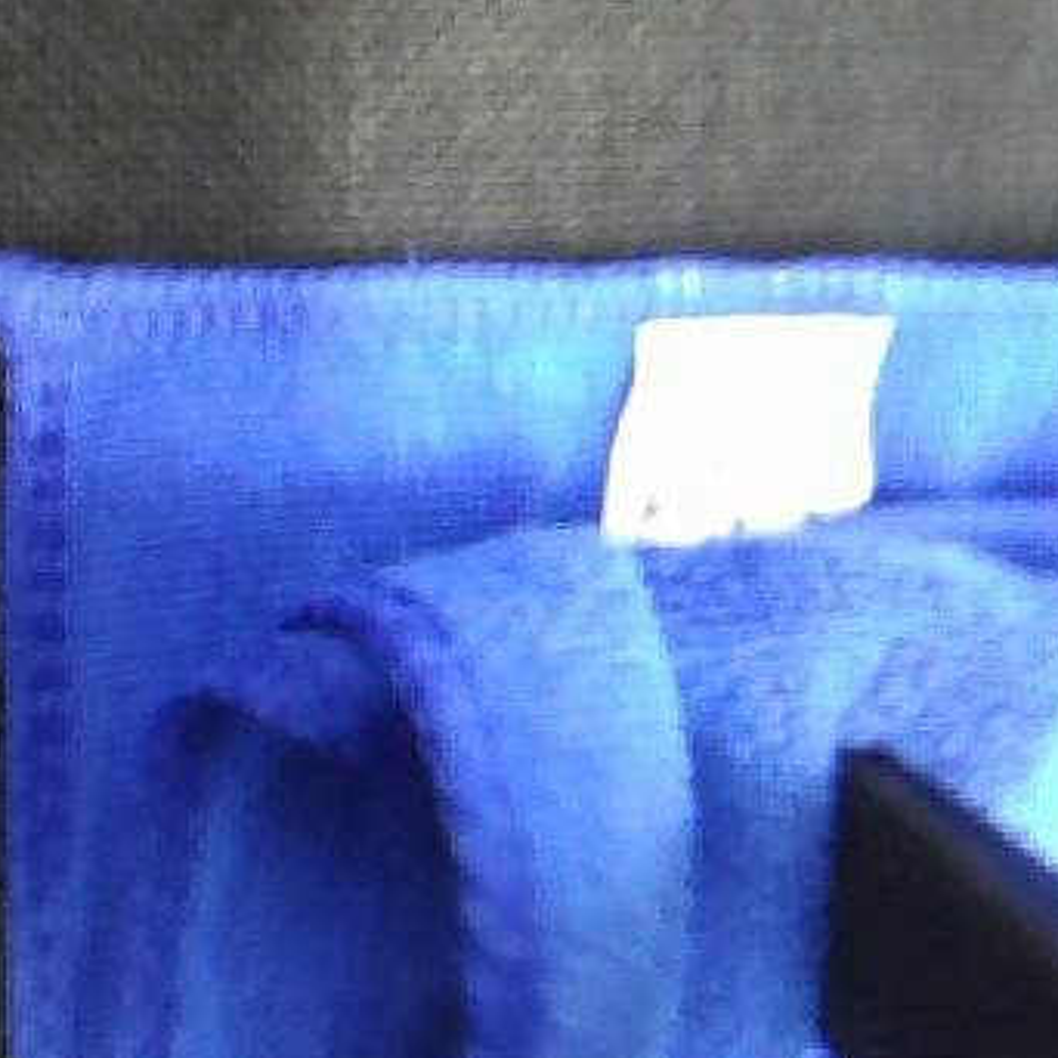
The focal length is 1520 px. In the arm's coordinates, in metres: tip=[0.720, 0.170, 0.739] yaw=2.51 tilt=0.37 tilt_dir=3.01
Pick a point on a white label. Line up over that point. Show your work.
White label: at (744, 422)
Going straight down, the gripper lands at: (327, 868)
Error right in the image ~ 0.042 m
Error up in the image ~ 0.032 m
Image right, in the arm's axes = (cos(yaw), sin(yaw)) = (cos(2.51), sin(2.51)) = (-0.807, 0.590)
Image up, in the arm's axes = (-sin(yaw), cos(yaw)) = (-0.590, -0.807)
Move = error right * image right + error up * image up = 0.042 * (-0.807, 0.590) + 0.032 * (-0.590, -0.807) = (-0.053, -0.001) m
New position = tip + move = (0.720, 0.170) + (-0.053, -0.001) = (0.667, 0.169) m
Distance to move = sqrt((-0.053)**2 + (-0.001)**2) = 0.053 m
Lined up to begin with (within 0.02 m)? 0.053 >= 0.02, so no
